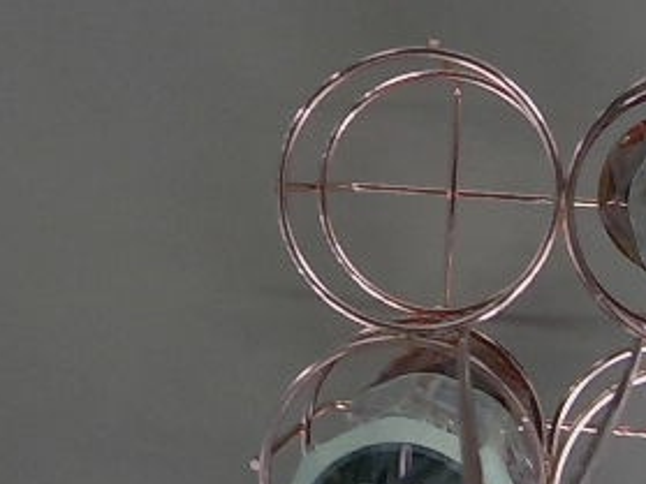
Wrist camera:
lens-to-surface at (415, 239) distance: 50.4cm.
lens-to-surface at (473, 274) distance: 50.1cm.
depth to the surface at (42, 327): 52.7cm.
the surface at (635, 306) / the surface at (473, 274) distance: 7.6cm.
